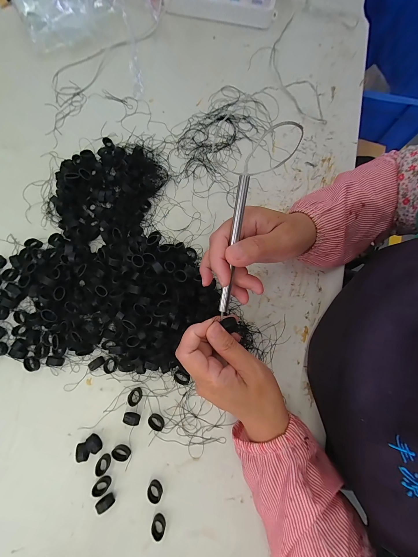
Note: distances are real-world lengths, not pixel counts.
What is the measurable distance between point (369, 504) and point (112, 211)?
43.2cm

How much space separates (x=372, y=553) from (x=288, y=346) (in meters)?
0.19

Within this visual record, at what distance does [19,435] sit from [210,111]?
0.56 meters

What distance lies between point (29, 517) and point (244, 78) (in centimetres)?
73.8

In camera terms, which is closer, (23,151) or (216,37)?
(23,151)

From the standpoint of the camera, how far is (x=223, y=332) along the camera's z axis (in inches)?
8.59

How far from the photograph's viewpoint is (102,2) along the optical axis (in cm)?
42.0

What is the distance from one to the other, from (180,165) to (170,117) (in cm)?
10.1

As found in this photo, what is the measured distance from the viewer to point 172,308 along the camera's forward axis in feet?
0.91

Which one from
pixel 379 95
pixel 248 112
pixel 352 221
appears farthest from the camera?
pixel 379 95

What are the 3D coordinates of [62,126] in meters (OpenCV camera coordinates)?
(-0.252, -0.261, 0.388)

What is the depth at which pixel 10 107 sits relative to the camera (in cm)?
39.6

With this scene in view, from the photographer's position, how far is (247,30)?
433 millimetres

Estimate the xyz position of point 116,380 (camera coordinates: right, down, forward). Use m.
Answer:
(-0.122, 0.135, 0.299)

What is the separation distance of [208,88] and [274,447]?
57.2 centimetres

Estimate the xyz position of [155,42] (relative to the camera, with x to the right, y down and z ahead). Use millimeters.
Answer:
(-102, -449, 429)

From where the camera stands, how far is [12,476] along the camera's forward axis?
27.7 centimetres

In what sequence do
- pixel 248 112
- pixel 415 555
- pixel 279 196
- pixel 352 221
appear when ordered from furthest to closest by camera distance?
pixel 248 112
pixel 279 196
pixel 352 221
pixel 415 555

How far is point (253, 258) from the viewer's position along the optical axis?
192mm

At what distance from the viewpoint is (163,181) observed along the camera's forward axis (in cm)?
36.1

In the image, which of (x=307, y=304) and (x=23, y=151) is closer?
(x=307, y=304)

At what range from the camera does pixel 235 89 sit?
1.342 ft
